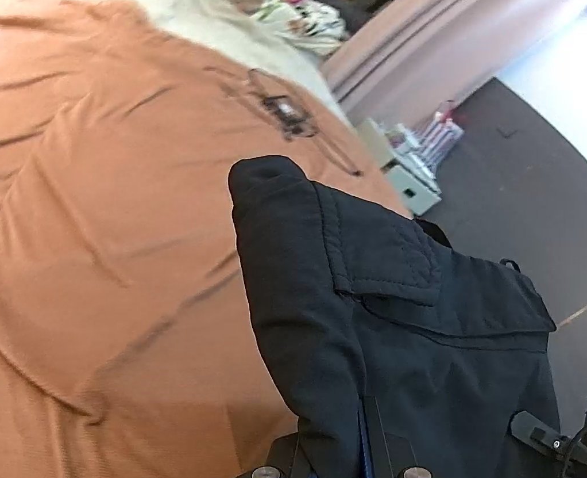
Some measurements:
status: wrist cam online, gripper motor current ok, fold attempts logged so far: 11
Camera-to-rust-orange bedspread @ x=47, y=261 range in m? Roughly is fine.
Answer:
0.22 m
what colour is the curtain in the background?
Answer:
The curtain is pale pink.
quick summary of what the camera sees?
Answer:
A gripper is holding up a dark piece of clothing beside a bed with an orange cover, with a curtain and a small pale storage unit with things on top blurred in the background.
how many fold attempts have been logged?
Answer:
11 fold attempts
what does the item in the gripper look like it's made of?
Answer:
It looks like it's made of woven fabric.
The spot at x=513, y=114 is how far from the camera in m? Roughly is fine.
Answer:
1.46 m
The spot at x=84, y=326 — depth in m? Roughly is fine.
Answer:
0.21 m
